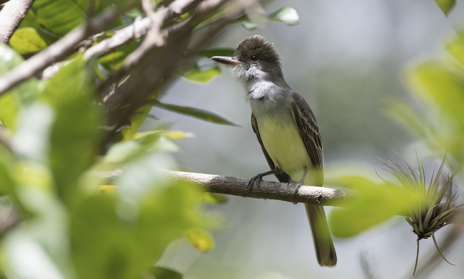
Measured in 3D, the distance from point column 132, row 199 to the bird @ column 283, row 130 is 0.312 meters.
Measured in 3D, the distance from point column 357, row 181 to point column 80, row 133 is 0.084 meters.
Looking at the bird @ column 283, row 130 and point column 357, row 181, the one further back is the bird @ column 283, row 130.
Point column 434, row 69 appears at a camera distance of 0.213 meters.
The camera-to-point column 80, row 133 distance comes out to 0.209 meters.
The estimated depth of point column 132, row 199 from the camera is 0.205 meters.
